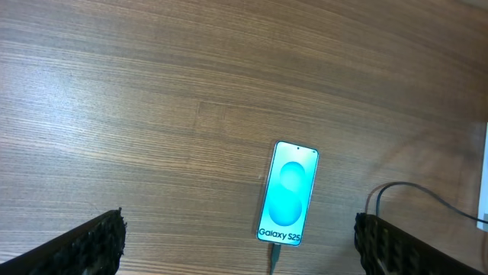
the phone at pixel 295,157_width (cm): 7.0
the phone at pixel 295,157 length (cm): 14.4
